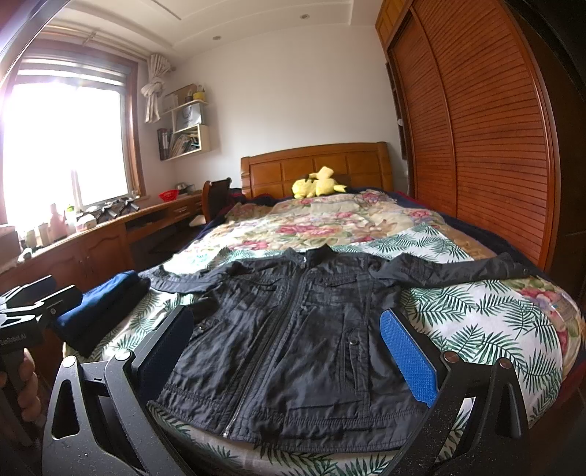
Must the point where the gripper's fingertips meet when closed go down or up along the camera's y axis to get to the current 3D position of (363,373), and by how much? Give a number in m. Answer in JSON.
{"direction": "down", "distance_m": 0.158}

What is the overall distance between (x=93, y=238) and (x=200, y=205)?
1.276 metres

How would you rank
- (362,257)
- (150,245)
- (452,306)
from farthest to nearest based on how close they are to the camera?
(150,245), (362,257), (452,306)

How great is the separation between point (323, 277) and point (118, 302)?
0.620m

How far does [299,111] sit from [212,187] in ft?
3.930

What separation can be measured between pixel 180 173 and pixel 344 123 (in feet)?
6.160

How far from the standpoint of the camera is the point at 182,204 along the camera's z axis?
191.2 centimetres

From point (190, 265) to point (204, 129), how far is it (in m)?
1.772

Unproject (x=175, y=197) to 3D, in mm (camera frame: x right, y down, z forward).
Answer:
(-1092, -455, 2012)

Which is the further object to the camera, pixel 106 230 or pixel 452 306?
pixel 106 230

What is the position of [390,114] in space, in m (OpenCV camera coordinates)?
(1.044, -1.286, 1.810)

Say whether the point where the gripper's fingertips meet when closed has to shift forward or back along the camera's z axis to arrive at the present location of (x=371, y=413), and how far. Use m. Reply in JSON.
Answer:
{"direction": "forward", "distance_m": 0.083}

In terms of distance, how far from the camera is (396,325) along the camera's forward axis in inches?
3.61

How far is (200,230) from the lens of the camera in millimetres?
1773

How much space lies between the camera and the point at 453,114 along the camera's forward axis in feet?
2.544

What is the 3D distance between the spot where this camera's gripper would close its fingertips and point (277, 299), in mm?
460

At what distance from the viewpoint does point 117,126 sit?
4.973 feet

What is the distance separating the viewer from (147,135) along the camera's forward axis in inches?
72.10

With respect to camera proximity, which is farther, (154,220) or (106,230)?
(154,220)

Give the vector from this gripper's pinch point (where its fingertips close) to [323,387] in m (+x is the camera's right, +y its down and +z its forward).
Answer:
(0.052, 0.168, 0.141)

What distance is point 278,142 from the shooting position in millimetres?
2101

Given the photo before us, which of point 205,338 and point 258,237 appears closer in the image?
point 205,338

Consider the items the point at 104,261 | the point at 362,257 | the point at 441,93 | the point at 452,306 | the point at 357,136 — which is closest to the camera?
the point at 452,306

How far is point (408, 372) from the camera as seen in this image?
7.2 centimetres

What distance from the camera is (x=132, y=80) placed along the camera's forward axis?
1425mm

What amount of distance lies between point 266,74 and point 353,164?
134.3 centimetres

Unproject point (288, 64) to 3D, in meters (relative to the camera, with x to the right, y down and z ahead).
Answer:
(0.021, -1.869, 1.811)
